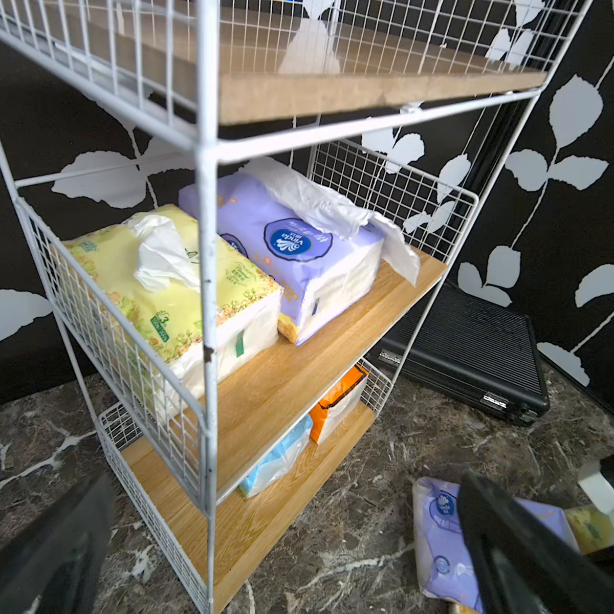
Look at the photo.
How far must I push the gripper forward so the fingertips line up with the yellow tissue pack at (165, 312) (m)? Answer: About 0.098 meters.
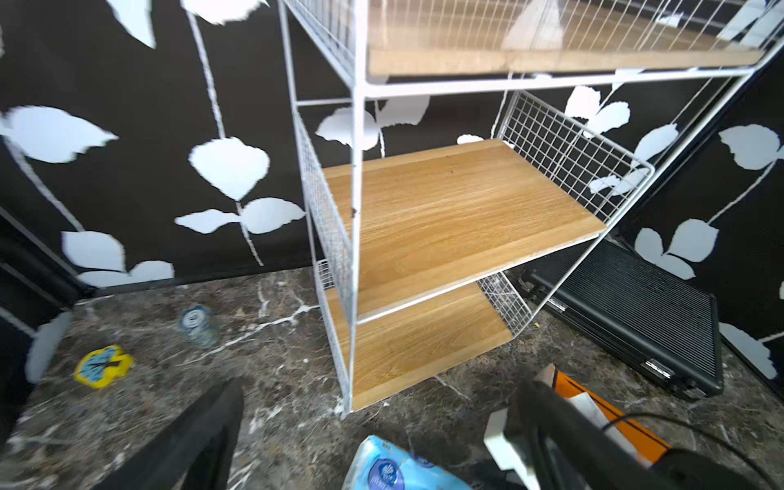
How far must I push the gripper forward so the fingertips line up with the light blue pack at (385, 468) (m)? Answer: About 0.110 meters.
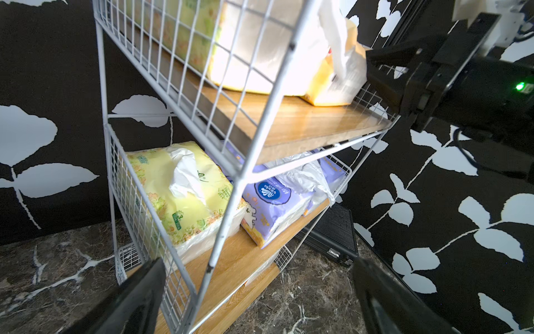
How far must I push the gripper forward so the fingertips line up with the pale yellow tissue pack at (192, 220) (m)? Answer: About 0.066 meters.
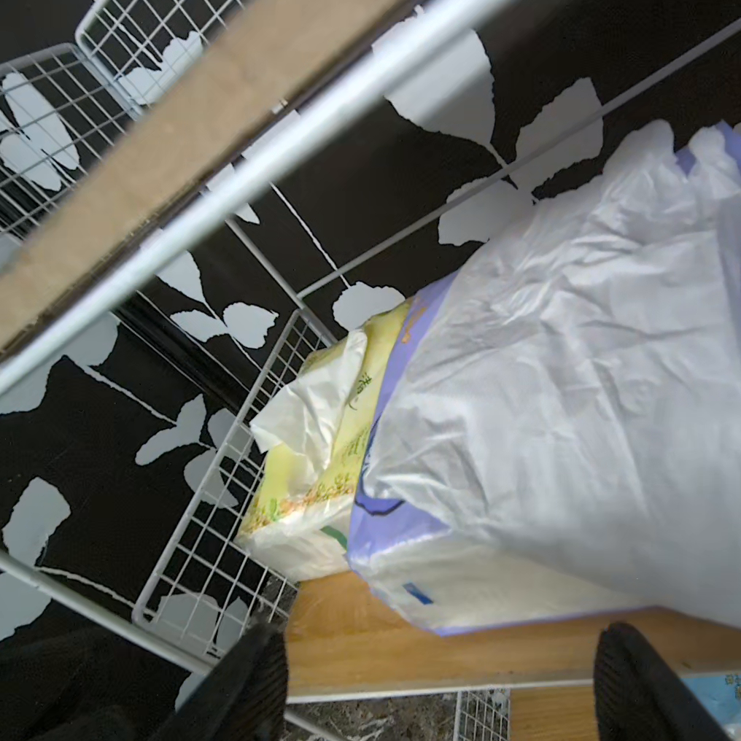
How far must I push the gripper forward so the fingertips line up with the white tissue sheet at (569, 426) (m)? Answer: About 0.028 meters.
